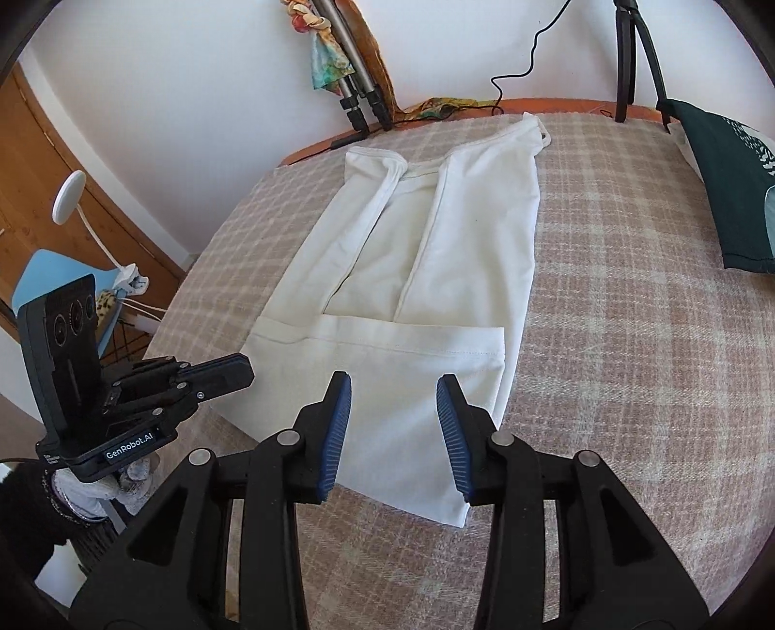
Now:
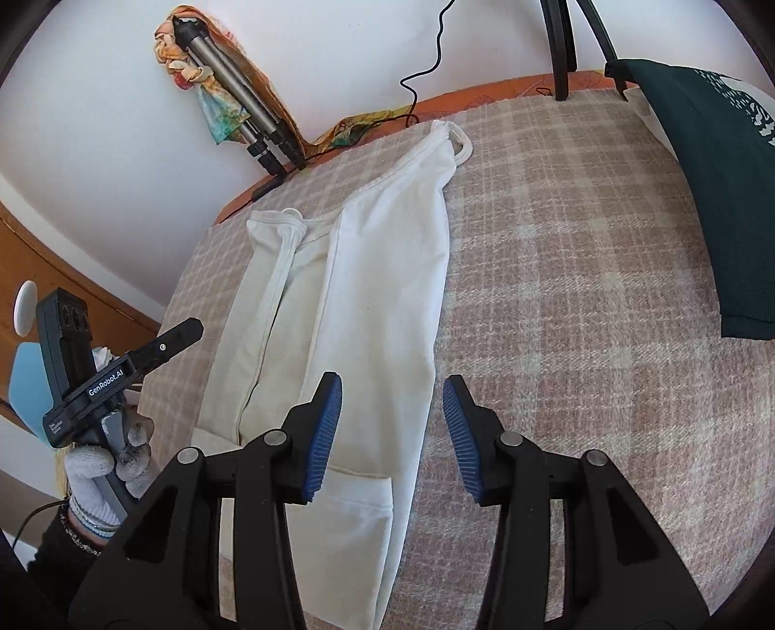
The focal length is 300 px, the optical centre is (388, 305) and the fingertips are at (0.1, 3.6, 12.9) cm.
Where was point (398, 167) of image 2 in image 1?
[499, 135]
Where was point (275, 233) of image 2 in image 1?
[379, 164]
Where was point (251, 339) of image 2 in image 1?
[348, 239]
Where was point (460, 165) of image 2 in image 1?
[543, 148]
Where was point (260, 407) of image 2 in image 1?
[358, 290]
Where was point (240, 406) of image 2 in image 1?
[327, 293]
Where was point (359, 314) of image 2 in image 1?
[468, 227]
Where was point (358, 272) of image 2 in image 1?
[466, 198]
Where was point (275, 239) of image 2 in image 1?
[378, 169]
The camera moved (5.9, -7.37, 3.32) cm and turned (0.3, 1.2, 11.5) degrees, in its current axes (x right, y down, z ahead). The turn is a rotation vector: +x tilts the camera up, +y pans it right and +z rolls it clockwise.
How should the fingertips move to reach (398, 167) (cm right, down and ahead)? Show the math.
Same point in image 1: (499, 135)
Lens distortion: too large to triangulate
Depth ≈ 20.2 cm
Right of the camera ≈ 0.7 cm
Down from the camera ≈ -10.1 cm
From the fingertips = (right, down, depth) − fingertips = (0.7, -10.1, 20.2) − (0.1, 3.6, 12.9) = (0.6, -13.7, 7.3) cm
Between the fingers? no
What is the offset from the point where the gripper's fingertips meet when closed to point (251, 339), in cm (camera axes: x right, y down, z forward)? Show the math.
Same point in image 1: (348, 239)
Lens distortion: small
With the camera's turn undone = (348, 239) rotated by (-0.3, -1.2, -11.5) degrees = (329, 250)
Parallax in y = 250 − 339 = -89 px
Pixels from centre = 250 − 305 = -55 px
Depth = (focal length × move down − pixels from centre × move ahead) / parallax = (300 × (-7.37) − (-55) × 3.32) / (-89) = (-2211 − (-182.6)) / (-89) = -2028.4 / (-89) = 22.8 cm
Right of the camera ≈ -11.4 cm
Down from the camera ≈ 2.8 cm
From the fingertips = (right, down, depth) − fingertips = (-11.4, 2.8, 22.8) − (0.1, 3.6, 12.9) = (-11.5, -0.8, 9.9) cm
Between the fingers? no
